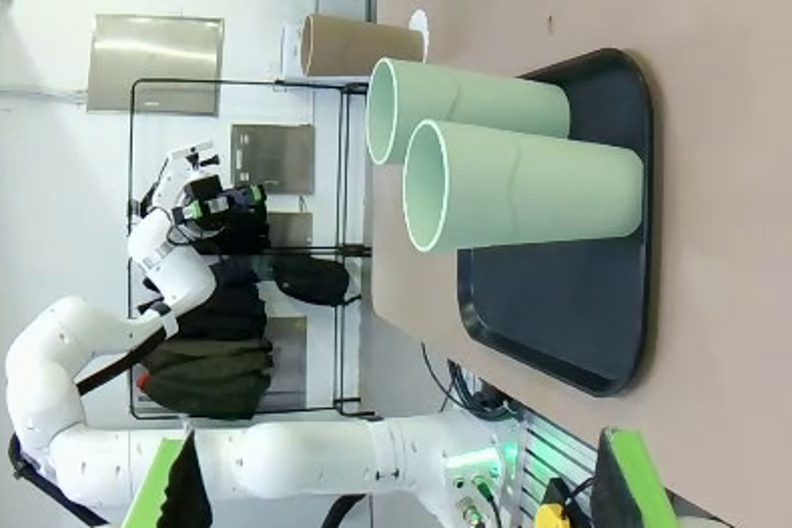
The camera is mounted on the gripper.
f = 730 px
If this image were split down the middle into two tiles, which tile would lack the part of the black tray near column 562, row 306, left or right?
Left.
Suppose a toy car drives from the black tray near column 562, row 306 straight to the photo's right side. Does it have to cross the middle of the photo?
No.
